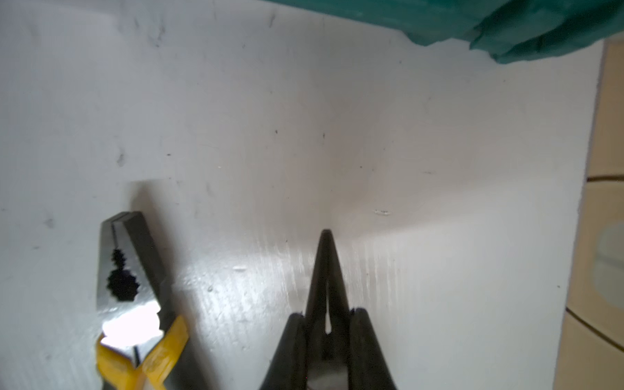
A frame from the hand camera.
Prompt: How far is the surface at (281, 318) to the surface at (70, 108) (metres)? Roughly is fine.
Response: 0.13

Prompt: Would you say the surface at (503, 272) is behind the surface at (281, 318), depth-wise, from the camera's view? Write 1 for yes and 0 for no.
Response: 1

Prompt: Estimate the distance from the camera to the surface at (419, 297). Report lengths in metres. Roughly is fine.
Response: 0.15

Prompt: State how much farther from the camera the surface at (450, 209) is than the surface at (357, 32). Report lengths in metres. Roughly is fine.
Response: 0.03

